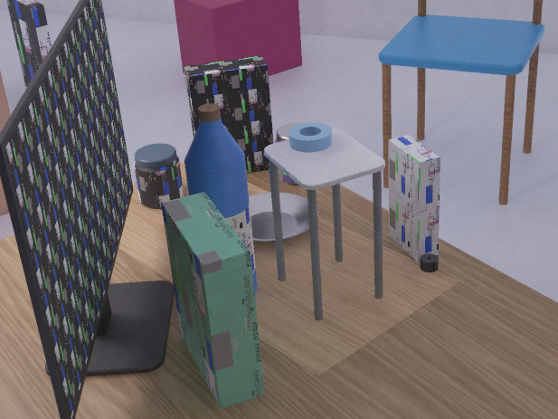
In this picture, how far from the camera is the gear located at (429, 262)? No need to be exact. Answer: 142 centimeters
In this picture, how far from the camera is the monitor located at (79, 215)? No need to be exact. Answer: 117 centimeters
In this picture, how far from the camera is the box located at (413, 196)? No need to be exact. Answer: 141 centimeters
In this picture, how far from the camera is the spot at (544, 379)? No need to be exact. Answer: 119 centimeters
In this picture, how far from the camera is the spot at (294, 396)? No need to be exact. Answer: 119 centimeters
In this picture, how far from the camera is the spot at (13, 290)? No need to be exact. Answer: 147 centimeters
